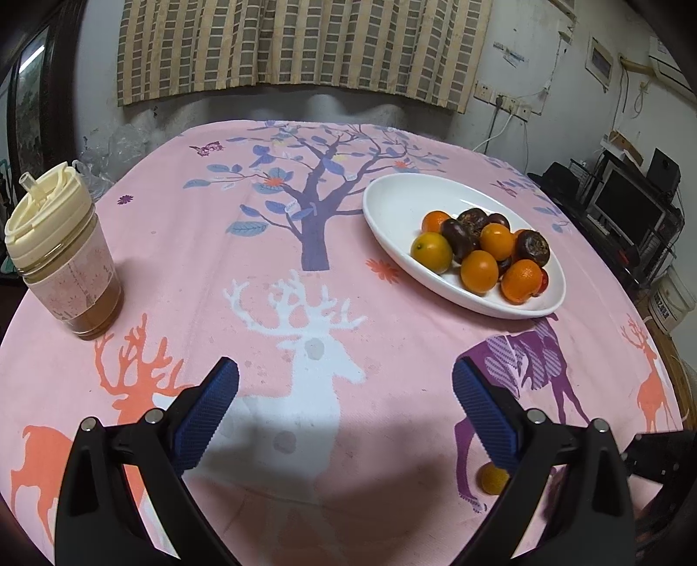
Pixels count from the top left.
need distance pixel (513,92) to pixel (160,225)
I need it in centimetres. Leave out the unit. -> 139
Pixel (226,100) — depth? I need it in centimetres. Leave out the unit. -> 79
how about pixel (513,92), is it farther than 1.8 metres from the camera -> No
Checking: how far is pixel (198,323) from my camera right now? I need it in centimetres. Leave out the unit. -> 17
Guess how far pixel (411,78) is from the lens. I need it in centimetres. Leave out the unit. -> 70
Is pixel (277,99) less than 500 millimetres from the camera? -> No
